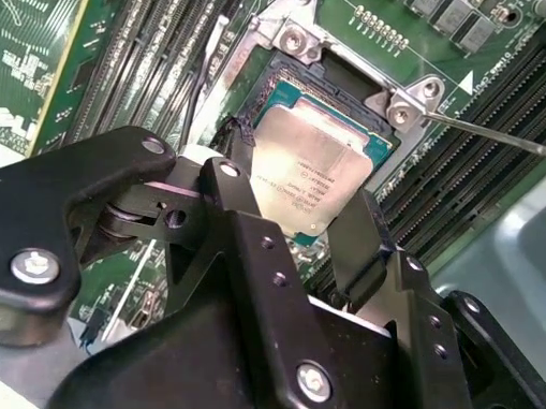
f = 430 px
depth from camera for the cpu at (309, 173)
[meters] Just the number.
0.15

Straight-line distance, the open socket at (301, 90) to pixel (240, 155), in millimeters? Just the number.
35

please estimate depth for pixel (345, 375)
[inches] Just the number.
3

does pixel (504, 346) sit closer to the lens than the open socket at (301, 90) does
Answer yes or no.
Yes

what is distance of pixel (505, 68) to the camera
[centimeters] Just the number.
15

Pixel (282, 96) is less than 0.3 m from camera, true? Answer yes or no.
Yes

